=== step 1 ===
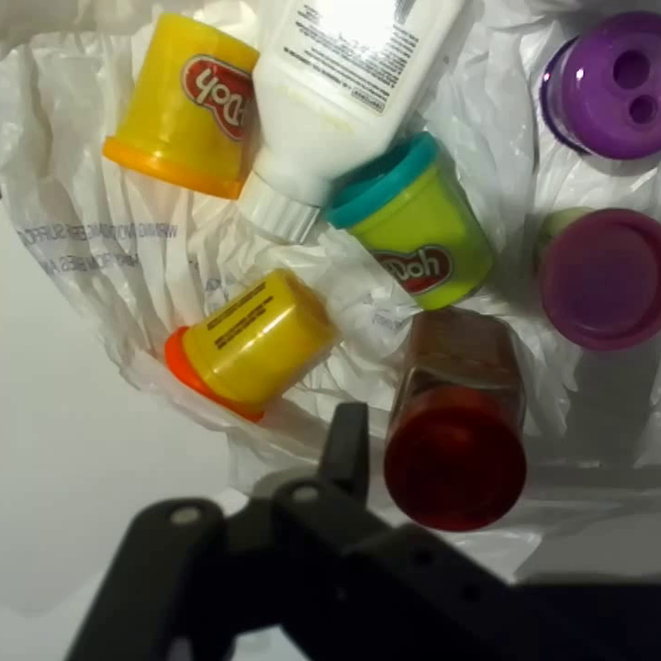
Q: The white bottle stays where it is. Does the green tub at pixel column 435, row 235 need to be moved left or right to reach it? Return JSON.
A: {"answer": "left"}
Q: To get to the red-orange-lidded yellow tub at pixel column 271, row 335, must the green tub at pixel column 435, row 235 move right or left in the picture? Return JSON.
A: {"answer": "left"}
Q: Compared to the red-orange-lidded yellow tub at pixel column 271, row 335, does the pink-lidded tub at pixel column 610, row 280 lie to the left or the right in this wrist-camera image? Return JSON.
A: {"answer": "right"}
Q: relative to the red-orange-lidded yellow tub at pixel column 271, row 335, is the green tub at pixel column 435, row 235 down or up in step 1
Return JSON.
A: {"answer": "up"}
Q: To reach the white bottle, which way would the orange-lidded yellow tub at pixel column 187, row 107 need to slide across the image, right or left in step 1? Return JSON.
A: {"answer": "right"}
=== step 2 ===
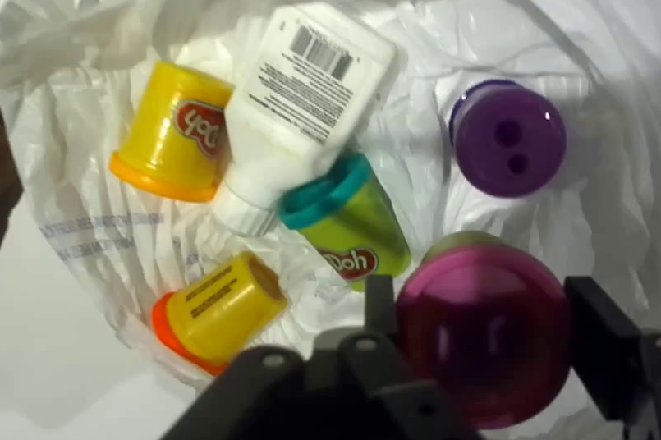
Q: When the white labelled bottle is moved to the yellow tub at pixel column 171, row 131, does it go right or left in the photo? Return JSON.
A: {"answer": "left"}
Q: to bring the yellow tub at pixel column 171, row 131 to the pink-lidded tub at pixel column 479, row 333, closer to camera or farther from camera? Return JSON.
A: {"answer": "closer"}
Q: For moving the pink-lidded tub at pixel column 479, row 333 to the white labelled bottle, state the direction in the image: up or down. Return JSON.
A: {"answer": "up"}
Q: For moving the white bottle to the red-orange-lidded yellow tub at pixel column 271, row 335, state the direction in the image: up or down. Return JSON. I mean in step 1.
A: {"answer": "down"}
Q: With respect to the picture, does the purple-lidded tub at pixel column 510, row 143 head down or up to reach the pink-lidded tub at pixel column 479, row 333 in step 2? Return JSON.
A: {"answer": "down"}
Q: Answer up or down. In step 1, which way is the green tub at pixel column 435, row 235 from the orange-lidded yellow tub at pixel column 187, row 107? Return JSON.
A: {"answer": "down"}
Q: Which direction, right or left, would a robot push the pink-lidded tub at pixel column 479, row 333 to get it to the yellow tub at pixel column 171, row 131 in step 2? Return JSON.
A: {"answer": "left"}
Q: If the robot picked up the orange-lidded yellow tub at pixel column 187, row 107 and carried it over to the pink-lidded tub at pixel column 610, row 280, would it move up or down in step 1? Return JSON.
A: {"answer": "down"}
